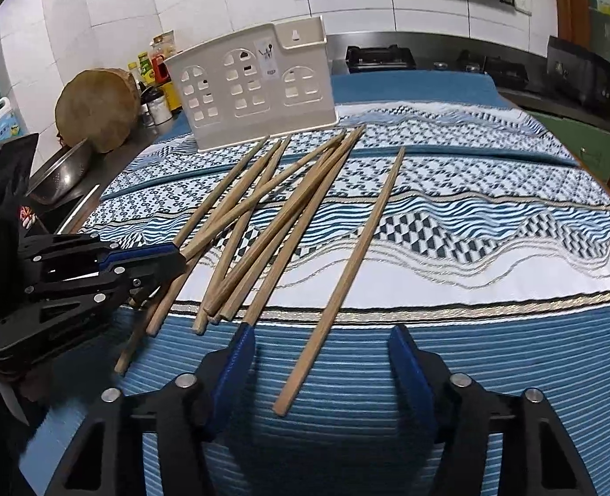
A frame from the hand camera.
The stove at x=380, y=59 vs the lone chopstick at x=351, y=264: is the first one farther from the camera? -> Yes.
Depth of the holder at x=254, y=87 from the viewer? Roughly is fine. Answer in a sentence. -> I'd say 269 millimeters.
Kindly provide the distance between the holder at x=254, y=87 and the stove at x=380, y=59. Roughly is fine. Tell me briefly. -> Roughly 645 millimeters.
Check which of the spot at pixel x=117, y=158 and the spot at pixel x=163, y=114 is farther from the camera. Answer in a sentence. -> The spot at pixel x=163, y=114 is farther.
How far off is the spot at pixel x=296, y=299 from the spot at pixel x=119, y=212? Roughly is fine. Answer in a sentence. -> It comes to 279 millimeters.
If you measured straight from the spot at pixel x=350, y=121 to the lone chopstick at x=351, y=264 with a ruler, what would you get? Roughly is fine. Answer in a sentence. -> They're about 232 millimeters apart.
